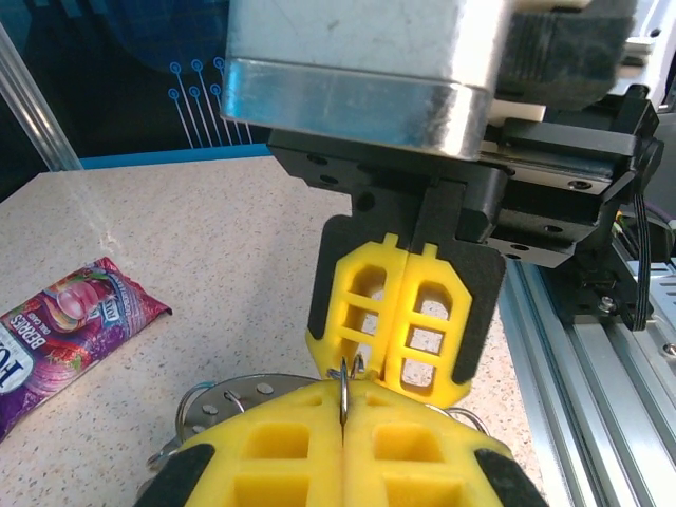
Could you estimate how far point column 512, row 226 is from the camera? 0.141 metres
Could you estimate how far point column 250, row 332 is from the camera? 0.370 metres
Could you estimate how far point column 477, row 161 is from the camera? 0.116 metres
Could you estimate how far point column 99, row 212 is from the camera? 0.576 metres
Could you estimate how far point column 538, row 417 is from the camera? 0.280 metres
